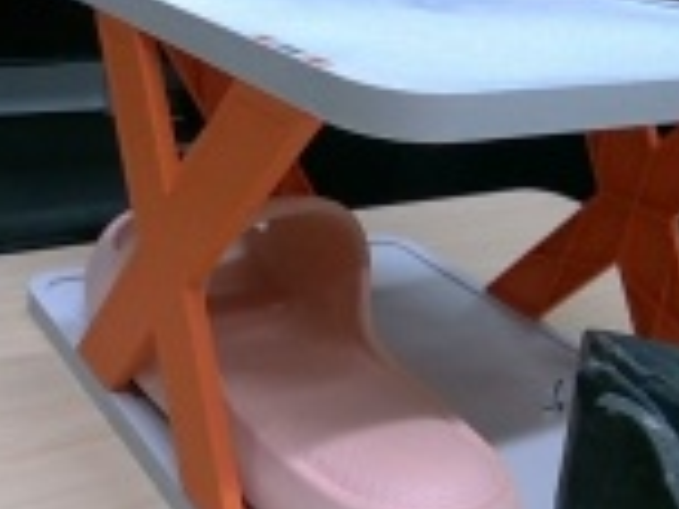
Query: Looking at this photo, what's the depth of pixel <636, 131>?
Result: Estimated at 46.5 cm.
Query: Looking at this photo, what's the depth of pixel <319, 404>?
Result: Estimated at 35.7 cm.
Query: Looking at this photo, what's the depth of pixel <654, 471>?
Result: Estimated at 9.2 cm.
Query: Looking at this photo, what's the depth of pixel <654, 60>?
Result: Estimated at 31.0 cm.
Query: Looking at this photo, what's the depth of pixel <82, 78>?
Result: Estimated at 180.6 cm.
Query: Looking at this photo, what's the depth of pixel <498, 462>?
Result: Estimated at 34.7 cm.
